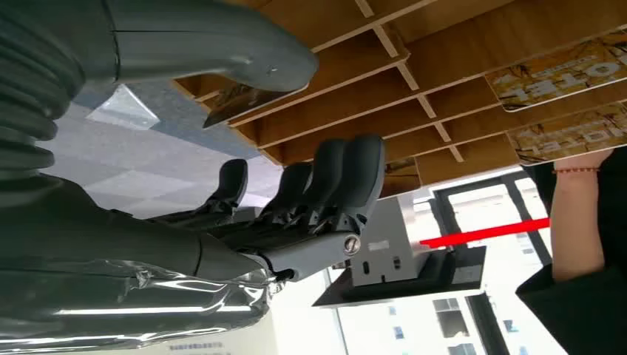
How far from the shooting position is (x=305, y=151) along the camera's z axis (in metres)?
0.267

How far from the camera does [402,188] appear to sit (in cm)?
25.7
